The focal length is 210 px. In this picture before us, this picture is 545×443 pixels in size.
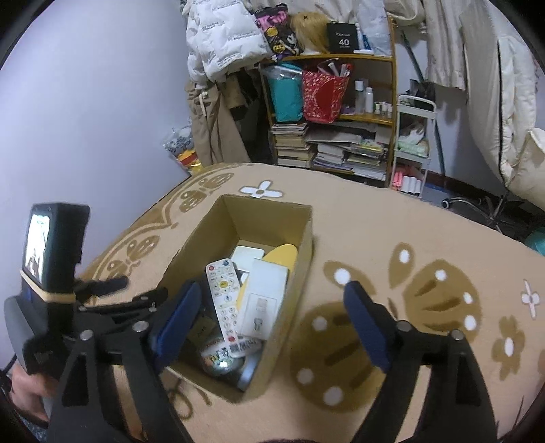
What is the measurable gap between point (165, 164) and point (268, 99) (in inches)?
29.88

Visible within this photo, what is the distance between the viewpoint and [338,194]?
44.8 centimetres

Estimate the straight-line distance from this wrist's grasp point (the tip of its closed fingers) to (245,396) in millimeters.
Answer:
107

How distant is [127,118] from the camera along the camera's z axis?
876mm

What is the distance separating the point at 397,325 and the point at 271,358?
167 mm

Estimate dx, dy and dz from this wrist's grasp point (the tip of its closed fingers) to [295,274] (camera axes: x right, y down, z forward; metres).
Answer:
(0.025, 0.015, 0.091)

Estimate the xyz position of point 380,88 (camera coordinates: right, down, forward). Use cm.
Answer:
(58.1, -73.2, 82.1)

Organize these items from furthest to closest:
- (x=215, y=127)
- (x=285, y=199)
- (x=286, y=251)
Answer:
1. (x=215, y=127)
2. (x=285, y=199)
3. (x=286, y=251)

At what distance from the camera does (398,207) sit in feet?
1.28

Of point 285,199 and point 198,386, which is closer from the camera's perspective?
point 198,386

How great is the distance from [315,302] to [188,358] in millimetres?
202

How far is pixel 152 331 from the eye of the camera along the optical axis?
6.7 cm

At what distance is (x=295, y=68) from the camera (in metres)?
0.80

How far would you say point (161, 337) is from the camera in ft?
0.21

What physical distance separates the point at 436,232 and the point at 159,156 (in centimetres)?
138.9

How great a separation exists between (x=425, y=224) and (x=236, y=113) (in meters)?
1.14

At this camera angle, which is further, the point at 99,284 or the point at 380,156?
the point at 380,156

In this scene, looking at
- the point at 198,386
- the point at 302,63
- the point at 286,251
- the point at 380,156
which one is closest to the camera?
the point at 198,386

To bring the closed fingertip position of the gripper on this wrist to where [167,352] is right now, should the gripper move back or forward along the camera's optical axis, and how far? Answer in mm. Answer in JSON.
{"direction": "back", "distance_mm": 62}

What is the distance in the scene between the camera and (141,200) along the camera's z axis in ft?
3.73

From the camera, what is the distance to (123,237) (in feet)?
1.57

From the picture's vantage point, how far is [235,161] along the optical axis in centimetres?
122.2

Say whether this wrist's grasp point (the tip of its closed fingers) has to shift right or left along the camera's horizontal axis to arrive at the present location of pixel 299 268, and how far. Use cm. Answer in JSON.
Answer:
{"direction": "right", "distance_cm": 3.2}

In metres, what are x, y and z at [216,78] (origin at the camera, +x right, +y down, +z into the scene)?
(-0.241, -0.655, 0.743)

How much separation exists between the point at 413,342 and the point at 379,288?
0.25m

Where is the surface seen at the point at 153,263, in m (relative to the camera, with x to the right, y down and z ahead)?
(-0.242, 0.076, 0.380)
